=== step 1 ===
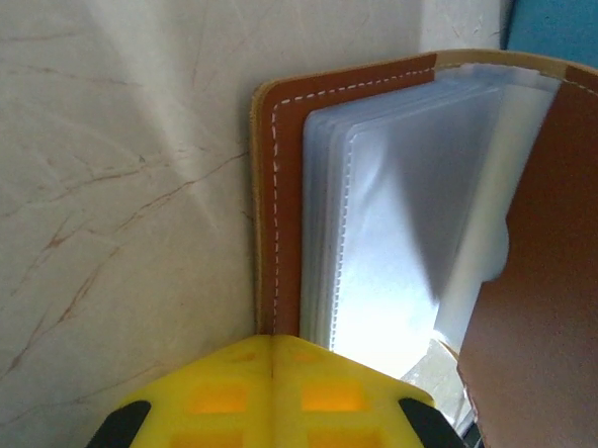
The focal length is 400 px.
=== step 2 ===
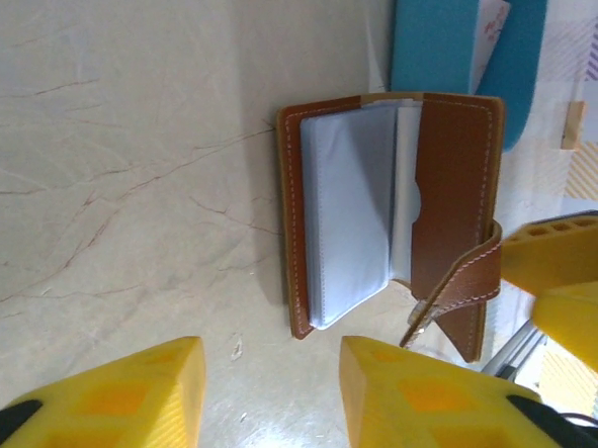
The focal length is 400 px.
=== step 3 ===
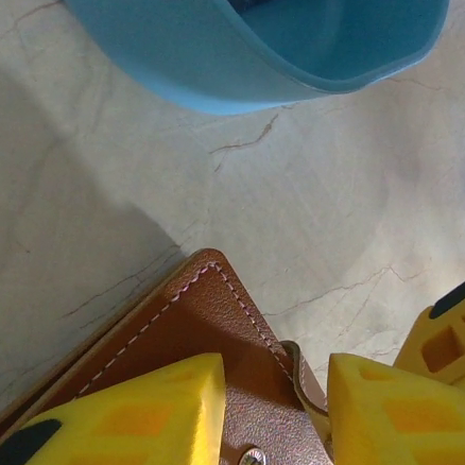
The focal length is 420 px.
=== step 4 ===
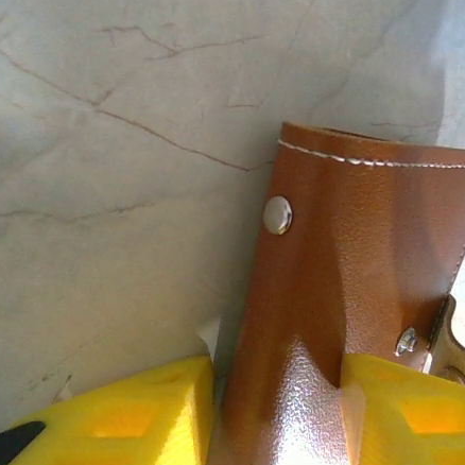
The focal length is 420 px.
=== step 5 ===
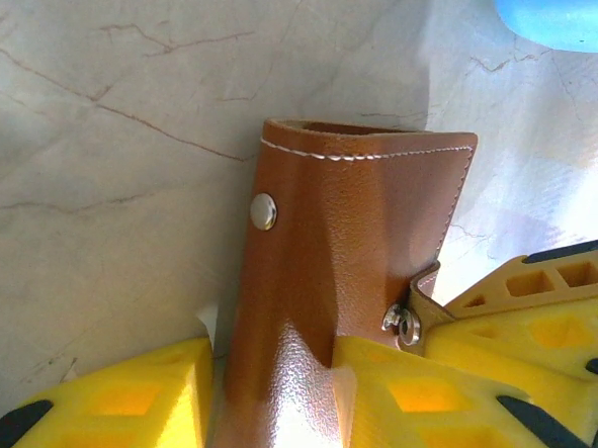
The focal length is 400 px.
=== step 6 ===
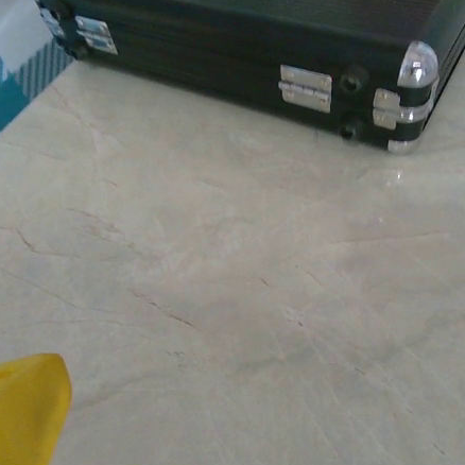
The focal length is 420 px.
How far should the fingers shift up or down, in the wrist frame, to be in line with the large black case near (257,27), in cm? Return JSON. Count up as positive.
{"up_cm": 6.7}
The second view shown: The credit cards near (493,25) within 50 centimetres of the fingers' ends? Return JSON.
{"value": true}
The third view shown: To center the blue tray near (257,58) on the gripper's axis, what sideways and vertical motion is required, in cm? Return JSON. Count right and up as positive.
{"right_cm": -0.3, "up_cm": 6.6}
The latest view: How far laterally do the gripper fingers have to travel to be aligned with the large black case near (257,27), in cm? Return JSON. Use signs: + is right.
{"right_cm": -0.9}
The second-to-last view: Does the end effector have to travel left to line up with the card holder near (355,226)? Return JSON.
{"value": false}
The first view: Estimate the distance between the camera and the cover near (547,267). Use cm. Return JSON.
{"value_cm": 10.5}
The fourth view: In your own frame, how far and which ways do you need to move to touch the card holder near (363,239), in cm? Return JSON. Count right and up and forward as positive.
{"right_cm": 1.7, "up_cm": 3.2, "forward_cm": 0.5}
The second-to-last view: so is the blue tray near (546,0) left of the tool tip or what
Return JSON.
{"value": false}
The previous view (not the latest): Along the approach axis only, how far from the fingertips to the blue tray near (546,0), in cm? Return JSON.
{"value_cm": 4.3}
